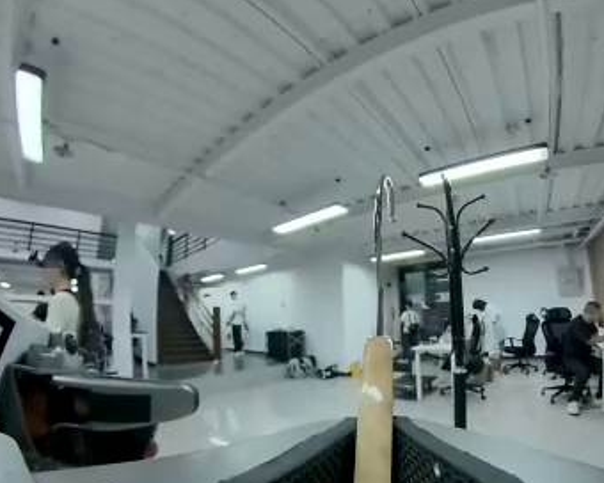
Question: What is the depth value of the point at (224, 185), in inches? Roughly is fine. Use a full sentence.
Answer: The range from the camera to the point at (224, 185) is 139 inches.

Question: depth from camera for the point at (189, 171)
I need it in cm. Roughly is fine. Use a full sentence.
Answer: The point at (189, 171) lies at roughly 312 centimetres from the camera.

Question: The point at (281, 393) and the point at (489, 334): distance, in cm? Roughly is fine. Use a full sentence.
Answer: A string stretched from the point at (281, 393) to the point at (489, 334) would measure 335 centimetres.

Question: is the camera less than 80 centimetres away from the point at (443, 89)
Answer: No.

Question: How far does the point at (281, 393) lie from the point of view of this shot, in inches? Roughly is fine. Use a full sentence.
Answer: From the lens, the point at (281, 393) is about 158 inches away.

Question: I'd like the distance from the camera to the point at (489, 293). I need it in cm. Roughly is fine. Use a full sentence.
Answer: Seen from the camera, the point at (489, 293) lies at a depth of 458 centimetres.

